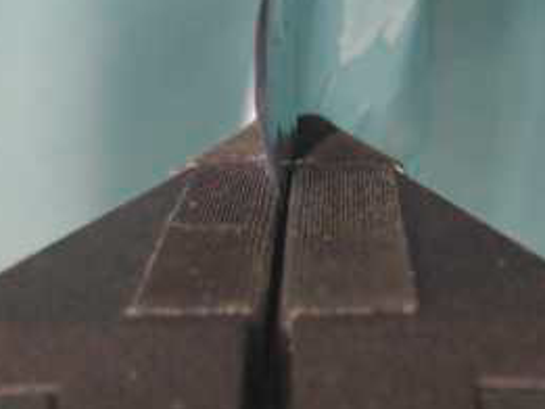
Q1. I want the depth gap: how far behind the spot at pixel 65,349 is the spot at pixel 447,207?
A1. 2.7 centimetres

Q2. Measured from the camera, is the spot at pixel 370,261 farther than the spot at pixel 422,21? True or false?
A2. False

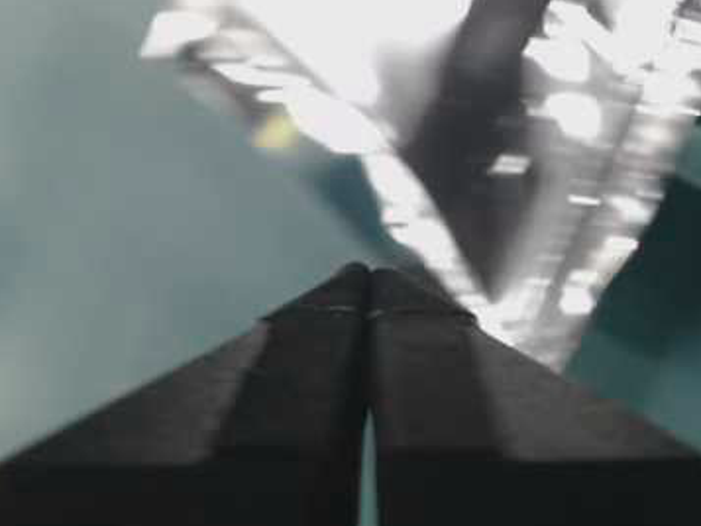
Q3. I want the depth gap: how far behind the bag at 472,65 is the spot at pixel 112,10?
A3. 13.0 centimetres

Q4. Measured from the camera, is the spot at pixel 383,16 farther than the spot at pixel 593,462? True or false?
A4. True

